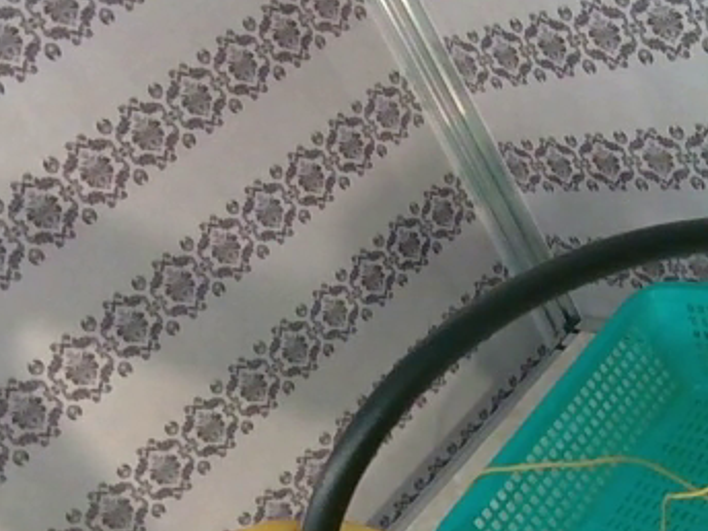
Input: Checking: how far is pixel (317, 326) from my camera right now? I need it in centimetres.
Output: 86.0 centimetres.
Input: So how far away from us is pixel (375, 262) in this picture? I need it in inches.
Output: Depth: 35.2 inches.
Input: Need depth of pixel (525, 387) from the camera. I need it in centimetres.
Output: Its depth is about 97.1 centimetres.
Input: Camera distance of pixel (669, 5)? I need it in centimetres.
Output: 66.5 centimetres.
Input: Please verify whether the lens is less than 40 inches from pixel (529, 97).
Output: Yes
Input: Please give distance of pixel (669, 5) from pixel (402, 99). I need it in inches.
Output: 12.0 inches
